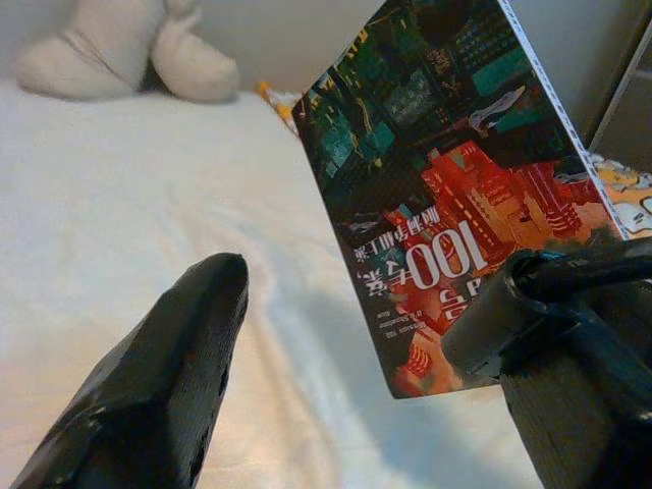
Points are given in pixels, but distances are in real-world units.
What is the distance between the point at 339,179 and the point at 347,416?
0.558 feet

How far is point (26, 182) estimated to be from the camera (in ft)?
1.80

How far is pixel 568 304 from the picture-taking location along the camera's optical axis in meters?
0.07

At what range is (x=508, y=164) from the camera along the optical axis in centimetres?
18.7

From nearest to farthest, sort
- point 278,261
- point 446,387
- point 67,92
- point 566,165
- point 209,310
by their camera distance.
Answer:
1. point 209,310
2. point 566,165
3. point 446,387
4. point 278,261
5. point 67,92

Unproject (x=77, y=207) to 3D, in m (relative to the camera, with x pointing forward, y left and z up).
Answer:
(0.513, 0.314, 0.048)

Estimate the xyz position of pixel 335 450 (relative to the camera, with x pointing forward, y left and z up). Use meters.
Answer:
(0.279, -0.004, -0.138)

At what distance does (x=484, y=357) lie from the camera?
0.09 meters

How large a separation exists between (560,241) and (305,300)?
0.27 metres

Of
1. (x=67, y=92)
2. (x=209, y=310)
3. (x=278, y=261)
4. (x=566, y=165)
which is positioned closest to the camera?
(x=209, y=310)

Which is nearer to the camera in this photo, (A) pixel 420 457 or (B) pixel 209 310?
(B) pixel 209 310

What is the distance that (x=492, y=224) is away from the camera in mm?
197

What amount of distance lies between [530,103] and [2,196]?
0.60m

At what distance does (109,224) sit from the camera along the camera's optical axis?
488 mm

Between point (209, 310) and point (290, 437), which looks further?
point (290, 437)

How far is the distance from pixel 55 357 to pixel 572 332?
1.193 ft

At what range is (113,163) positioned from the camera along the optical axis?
0.64 meters

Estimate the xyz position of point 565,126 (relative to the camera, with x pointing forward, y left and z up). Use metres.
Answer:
(0.168, -0.096, 0.049)

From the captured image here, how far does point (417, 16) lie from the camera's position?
0.21 meters

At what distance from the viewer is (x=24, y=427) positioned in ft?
0.89

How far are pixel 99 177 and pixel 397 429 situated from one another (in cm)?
53.1

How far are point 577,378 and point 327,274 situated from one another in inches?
15.38

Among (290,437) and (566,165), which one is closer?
(566,165)
